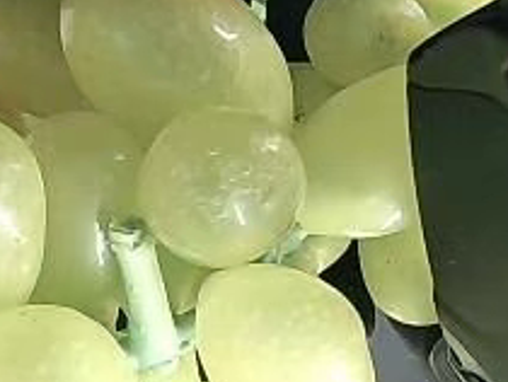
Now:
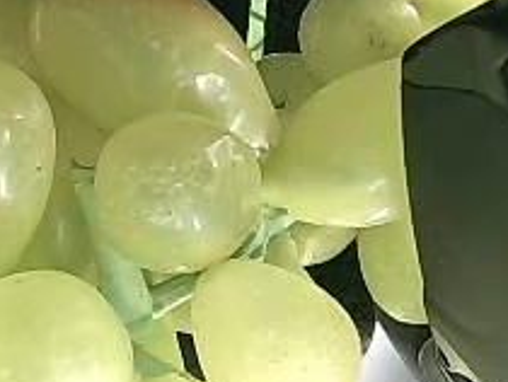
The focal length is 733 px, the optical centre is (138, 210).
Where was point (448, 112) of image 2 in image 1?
on the gripper
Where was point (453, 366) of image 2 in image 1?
on the gripper
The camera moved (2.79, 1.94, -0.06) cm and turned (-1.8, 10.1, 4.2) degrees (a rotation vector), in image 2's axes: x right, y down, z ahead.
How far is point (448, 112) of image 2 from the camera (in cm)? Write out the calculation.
Same point in image 1: it moves with the camera, so can't triangulate
Depth by eye ≈ 7.3 cm
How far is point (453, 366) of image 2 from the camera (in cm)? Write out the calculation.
Same point in image 1: it moves with the camera, so can't triangulate
Depth by eye ≈ 9.6 cm
